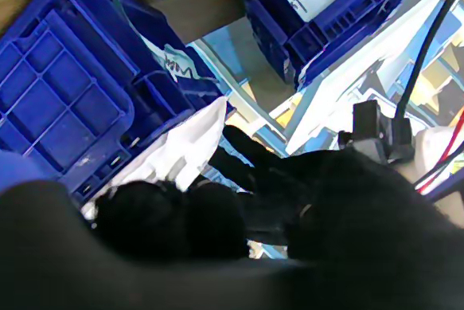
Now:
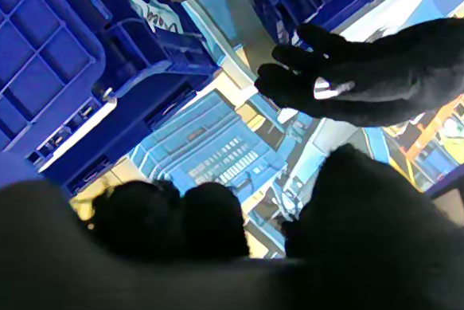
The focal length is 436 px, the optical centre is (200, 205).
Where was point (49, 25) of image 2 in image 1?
[80, 82]
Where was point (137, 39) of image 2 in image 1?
[162, 90]
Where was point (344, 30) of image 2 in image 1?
[345, 62]
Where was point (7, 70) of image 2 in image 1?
[39, 125]
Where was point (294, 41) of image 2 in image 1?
[300, 77]
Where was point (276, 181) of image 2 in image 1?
hidden
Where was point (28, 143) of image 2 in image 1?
hidden
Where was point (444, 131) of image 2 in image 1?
hidden
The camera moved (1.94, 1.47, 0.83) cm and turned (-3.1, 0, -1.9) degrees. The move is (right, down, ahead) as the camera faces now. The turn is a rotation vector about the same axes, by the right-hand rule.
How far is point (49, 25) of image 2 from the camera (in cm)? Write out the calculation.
Same point in image 1: (80, 82)
Lens distortion: small
With the camera's turn undone = (80, 82) rotated by (3.1, 0, 1.9) degrees = (83, 52)
Shift in x = 83 - 49 = 34 px
Pixels from centre = 83 - 200 = -117 px
Depth = (focal length * move right - pixels from centre * move ahead) / shift = (436 * 1.94 - (-117) * 0.83) / 34 = (845.84 - (-97.11)) / 34 = 942.95 / 34 = 27.7 cm
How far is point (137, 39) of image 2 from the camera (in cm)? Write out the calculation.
Same point in image 1: (162, 90)
Lens distortion: small
With the camera's turn undone = (162, 90) rotated by (3.1, 0, 1.9) degrees = (166, 63)
Shift in x = 166 - 137 = 29 px
Pixels from centre = 166 - 200 = -34 px
Depth = (focal length * move right - pixels from centre * move ahead) / shift = (436 * 1.94 - (-34) * 0.83) / 29 = (845.84 - (-28.22)) / 29 = 874.06 / 29 = 30.1 cm
